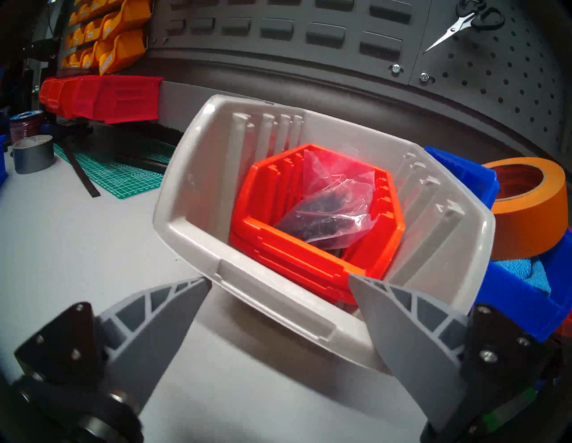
Please report the distance between the lens and the surface at (76, 264). Use centimeters. -> 17.7
Please report the distance between the lens and the surface at (285, 40). Use centimeters. -> 27.6
Please report the distance between the lens and the surface at (421, 385). Use centimeters. -> 5.7
Please report the distance between the lens and the surface at (343, 14). Use centimeters. -> 23.2
